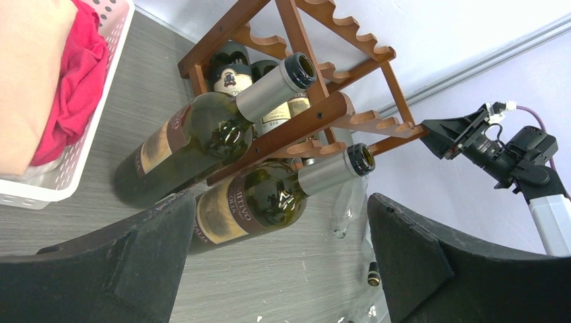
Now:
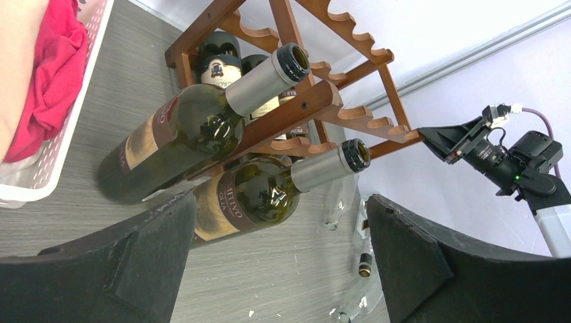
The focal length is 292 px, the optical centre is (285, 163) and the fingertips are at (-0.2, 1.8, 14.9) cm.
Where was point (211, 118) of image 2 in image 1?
[222, 123]
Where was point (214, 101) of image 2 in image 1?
[225, 108]
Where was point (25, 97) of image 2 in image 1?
[51, 106]
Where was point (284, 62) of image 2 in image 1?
[291, 71]
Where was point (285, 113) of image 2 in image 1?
[302, 122]
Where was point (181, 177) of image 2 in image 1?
[192, 181]
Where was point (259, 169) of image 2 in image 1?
[268, 174]
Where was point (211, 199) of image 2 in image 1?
[221, 202]
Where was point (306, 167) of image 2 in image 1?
[313, 171]
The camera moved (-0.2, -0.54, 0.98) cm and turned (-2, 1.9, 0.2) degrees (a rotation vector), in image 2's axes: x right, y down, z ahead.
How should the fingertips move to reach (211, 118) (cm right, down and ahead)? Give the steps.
Match in image 1: (222, 123)
Lens distortion: small
With the camera's turn undone = (222, 123) rotated by (2, -1.9, -0.2) degrees = (211, 112)
Disparity in y = 112 - 118 = -6 px, too small to triangulate
Depth by eye ≈ 24.4 cm
Right of the camera = (x - centre x) × depth / focal length = (211 - 285) × 24.4 / 292 = -6.2 cm
Down from the camera = (y - centre y) × depth / focal length = (118 - 163) × 24.4 / 292 = -3.8 cm
Offset = (right, down, depth) - fingertips = (-6.2, -3.8, 24.4) - (-0.2, 1.8, 14.9) = (-6.0, -5.6, 9.5) cm
Is that point where the fingertips would close? no
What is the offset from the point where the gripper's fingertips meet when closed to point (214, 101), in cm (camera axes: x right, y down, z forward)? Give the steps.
Match in image 1: (225, 108)
Lens distortion: small
With the camera's turn undone = (225, 108) rotated by (2, -1.9, -0.2) degrees = (214, 97)
Disparity in y = 97 - 101 = -4 px, too small to triangulate
Depth by eye ≈ 24.3 cm
Right of the camera = (x - centre x) × depth / focal length = (214 - 285) × 24.3 / 292 = -5.9 cm
Down from the camera = (y - centre y) × depth / focal length = (101 - 163) × 24.3 / 292 = -5.2 cm
Offset = (right, down, depth) - fingertips = (-5.9, -5.2, 24.3) - (-0.2, 1.8, 14.9) = (-5.7, -7.0, 9.4) cm
Is that point where the fingertips would close? no
